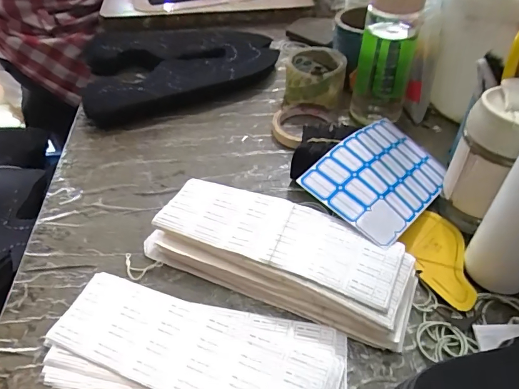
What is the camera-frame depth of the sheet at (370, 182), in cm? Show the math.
Opposite edges: (335, 145), (418, 216)
Physical size parallel to the image plane ≈ 12.9 cm
Size in pixels = √((418 - 335)² + (216 - 145)²) = 109 px
Focal length ≈ 410 px
Depth = focal length · physical size / size in pixels = 410 · 12.9 / 109 = 48.5 cm
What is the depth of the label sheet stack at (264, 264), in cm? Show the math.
Opposite edges: (163, 208), (412, 305)
Physical size parallel to the image plane ≈ 27.7 cm
Size in pixels = √((412 - 163)² + (305 - 208)²) = 267 px
Depth = focal length · physical size / size in pixels = 410 · 27.7 / 267 = 42.5 cm
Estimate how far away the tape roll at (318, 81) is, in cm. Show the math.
Opposite edges: (285, 77), (345, 77)
Physical size parallel to the image plane ≈ 9.5 cm
Size in pixels = 345 - 285 = 60 px
Depth = focal length · physical size / size in pixels = 410 · 9.5 / 60 = 64.9 cm
